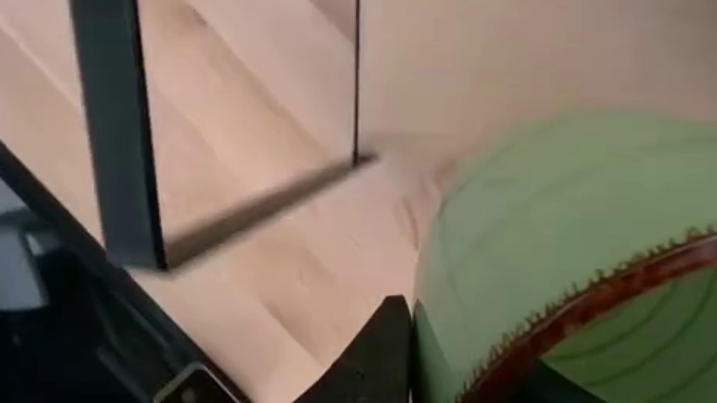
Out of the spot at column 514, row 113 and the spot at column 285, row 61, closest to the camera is the spot at column 514, row 113.
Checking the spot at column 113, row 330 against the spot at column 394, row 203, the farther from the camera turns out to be the spot at column 113, row 330.
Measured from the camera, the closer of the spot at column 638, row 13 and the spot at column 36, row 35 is the spot at column 638, row 13.
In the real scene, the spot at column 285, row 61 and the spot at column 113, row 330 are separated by 8 inches, point to point.
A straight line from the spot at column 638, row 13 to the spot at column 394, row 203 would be 5 inches long.
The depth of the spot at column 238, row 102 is 11 inches.
